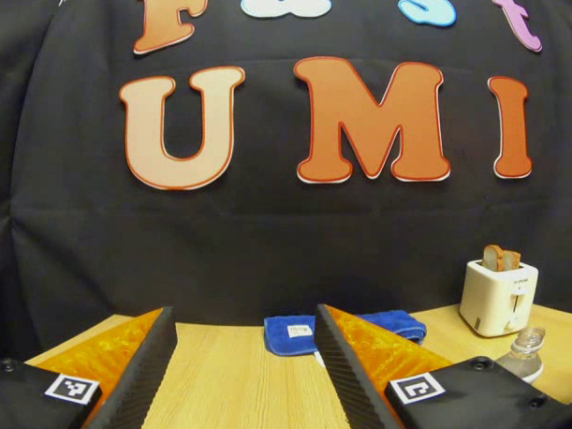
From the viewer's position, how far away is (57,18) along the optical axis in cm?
53.3

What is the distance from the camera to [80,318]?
0.664m

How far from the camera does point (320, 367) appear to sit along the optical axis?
529mm

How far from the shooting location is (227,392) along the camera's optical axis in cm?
43.5

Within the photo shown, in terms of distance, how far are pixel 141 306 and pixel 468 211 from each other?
2.852ft

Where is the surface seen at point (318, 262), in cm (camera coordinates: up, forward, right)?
(-12.9, 69.5, 7.9)

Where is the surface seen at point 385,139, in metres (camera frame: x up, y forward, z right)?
(0.188, 0.638, 0.231)

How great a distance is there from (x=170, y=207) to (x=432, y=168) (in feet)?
2.036

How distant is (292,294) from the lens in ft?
2.326

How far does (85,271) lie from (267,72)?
74.4 centimetres

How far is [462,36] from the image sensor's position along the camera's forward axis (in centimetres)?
57.6

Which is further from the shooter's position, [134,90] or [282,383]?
[134,90]

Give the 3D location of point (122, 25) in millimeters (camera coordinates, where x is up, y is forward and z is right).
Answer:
(610, 597, -453)

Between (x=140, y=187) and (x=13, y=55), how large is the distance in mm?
602

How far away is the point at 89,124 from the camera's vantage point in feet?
2.039

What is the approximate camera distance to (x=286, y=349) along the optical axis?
0.593 metres

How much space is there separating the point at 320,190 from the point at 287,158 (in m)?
0.109

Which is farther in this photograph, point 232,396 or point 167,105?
point 167,105

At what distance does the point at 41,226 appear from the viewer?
59.4 cm

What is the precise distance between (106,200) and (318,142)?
0.542 m
